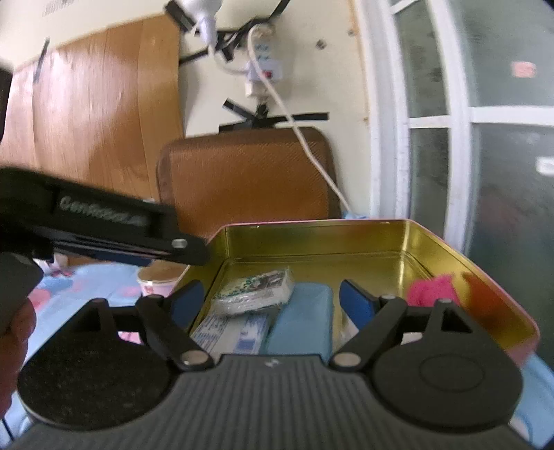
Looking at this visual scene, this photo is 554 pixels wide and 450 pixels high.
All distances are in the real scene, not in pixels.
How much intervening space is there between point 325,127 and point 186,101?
0.990 feet

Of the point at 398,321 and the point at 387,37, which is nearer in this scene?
the point at 398,321

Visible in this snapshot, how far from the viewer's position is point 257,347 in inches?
7.57

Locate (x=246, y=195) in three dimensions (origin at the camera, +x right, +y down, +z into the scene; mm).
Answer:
(-46, -53, 507)

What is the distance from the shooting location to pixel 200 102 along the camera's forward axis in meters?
0.478

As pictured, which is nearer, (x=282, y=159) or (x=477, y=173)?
(x=477, y=173)

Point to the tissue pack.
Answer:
[254,287]

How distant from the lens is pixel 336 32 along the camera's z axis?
47.4cm

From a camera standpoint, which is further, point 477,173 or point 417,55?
point 417,55

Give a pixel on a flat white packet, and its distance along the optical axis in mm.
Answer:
(232, 328), 226 mm

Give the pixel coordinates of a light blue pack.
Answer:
(305, 318)

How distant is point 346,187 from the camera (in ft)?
1.862

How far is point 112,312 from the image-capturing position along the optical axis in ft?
0.244

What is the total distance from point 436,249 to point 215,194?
0.401 m

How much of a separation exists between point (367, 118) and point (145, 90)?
1.610 feet

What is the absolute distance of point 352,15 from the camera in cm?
45.9

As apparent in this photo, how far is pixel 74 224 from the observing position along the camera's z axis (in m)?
0.068

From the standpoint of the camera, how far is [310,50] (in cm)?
48.0

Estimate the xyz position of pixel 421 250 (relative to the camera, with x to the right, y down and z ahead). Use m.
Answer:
(0.226, 0.042, 0.335)

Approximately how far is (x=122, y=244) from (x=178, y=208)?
434 mm
